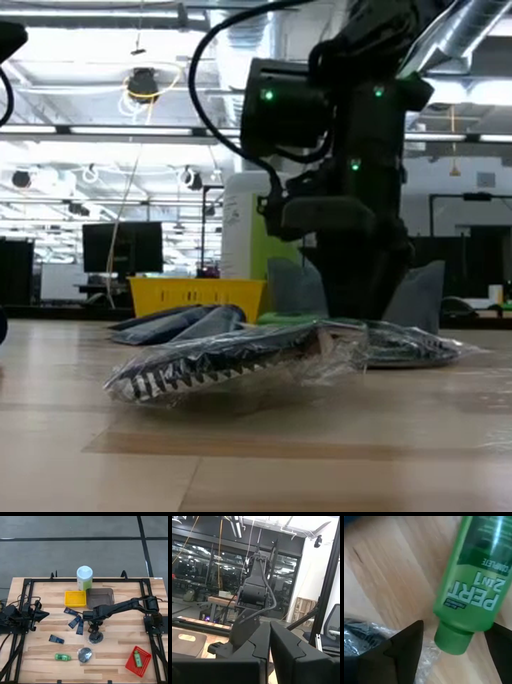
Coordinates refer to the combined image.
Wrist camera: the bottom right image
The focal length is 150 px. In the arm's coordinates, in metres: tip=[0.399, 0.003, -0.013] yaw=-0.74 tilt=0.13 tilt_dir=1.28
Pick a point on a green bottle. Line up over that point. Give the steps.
Green bottle: pixel (487, 576)
Going straight down, the gripper lands at: (455, 626)
Gap right in the picture ~ 0.013 m
Gap up in the picture ~ 0.038 m
Picture right, in the arm's axes = (cos(yaw), sin(yaw)) = (cos(-0.74), sin(-0.74)) = (0.738, -0.674)
Picture up, in the arm's axes = (-sin(yaw), cos(yaw)) = (0.674, 0.738)
Move = gap right * picture right + gap up * picture up = 0.013 * (0.738, -0.674) + 0.038 * (0.674, 0.738) = (0.035, 0.019) m
New position = tip + move = (0.399, 0.003) + (0.035, 0.019) = (0.434, 0.022) m
Length of the move = sqrt(0.035**2 + 0.019**2) = 0.040 m
Lined up to begin with (within 0.02 m)? 0.040 >= 0.02, so no
